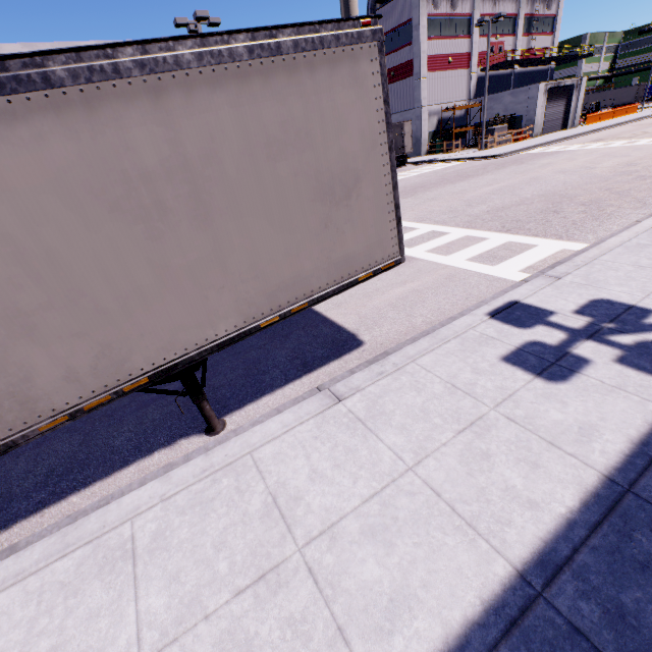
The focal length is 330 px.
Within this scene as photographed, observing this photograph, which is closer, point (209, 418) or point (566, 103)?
point (209, 418)

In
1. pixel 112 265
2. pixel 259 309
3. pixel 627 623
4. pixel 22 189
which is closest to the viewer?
pixel 627 623

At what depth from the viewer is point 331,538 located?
2766 mm

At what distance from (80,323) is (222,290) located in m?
1.35

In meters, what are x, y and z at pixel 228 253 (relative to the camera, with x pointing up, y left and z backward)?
(0.80, 1.06, -3.56)

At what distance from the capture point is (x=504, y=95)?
117 ft

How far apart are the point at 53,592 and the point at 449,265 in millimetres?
8687

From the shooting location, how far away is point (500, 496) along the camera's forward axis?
2840mm

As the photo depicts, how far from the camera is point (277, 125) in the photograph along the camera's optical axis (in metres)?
3.38

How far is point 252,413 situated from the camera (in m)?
4.69

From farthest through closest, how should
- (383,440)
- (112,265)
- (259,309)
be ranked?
(259,309), (383,440), (112,265)

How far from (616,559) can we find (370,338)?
407 cm

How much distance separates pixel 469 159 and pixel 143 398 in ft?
105

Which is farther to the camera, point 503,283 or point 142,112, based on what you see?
point 503,283

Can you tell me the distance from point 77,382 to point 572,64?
11044cm

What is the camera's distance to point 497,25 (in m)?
37.7

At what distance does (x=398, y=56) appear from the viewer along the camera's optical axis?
3594 cm

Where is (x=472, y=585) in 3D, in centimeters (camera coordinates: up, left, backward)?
(-185, -105, -233)

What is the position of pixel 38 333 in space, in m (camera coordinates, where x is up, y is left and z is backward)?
(-0.07, 2.59, -2.94)

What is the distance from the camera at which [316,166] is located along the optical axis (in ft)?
12.3

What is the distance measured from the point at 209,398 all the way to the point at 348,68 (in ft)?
15.6

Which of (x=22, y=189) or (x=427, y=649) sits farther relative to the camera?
(x=22, y=189)

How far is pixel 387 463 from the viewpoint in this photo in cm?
331
